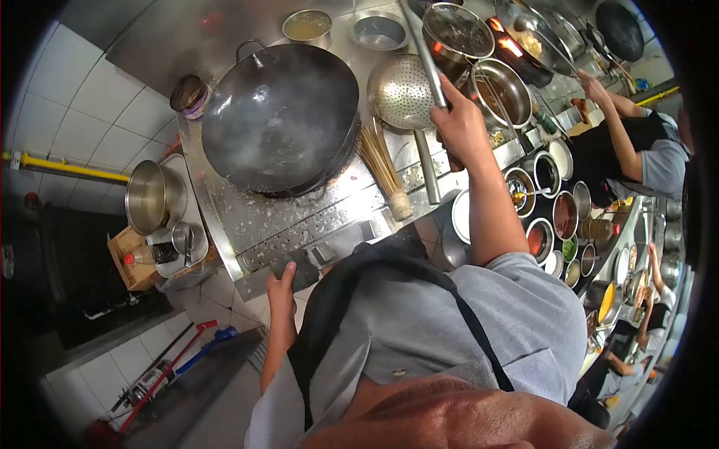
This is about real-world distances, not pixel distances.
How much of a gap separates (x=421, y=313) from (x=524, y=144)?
0.81m

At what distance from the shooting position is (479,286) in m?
0.21

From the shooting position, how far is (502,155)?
68.0 centimetres

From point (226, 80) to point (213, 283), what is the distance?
131.4cm

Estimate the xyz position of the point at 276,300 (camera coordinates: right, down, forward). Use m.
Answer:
(-0.157, 0.187, 0.452)

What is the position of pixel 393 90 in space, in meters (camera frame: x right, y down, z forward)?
(0.141, -0.391, 0.647)

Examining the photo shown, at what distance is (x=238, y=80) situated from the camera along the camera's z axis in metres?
0.52

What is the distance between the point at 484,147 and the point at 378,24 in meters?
0.90

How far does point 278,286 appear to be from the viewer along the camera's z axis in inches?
18.09

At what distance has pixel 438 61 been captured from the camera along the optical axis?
0.65 metres

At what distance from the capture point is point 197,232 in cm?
71.1

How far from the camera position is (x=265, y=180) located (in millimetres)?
545

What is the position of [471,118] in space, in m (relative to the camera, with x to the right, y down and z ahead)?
(0.174, -0.136, 0.276)

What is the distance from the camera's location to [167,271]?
2.256ft

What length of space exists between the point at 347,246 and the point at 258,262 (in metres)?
0.30

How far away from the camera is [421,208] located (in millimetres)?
659

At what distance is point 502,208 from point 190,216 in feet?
3.03
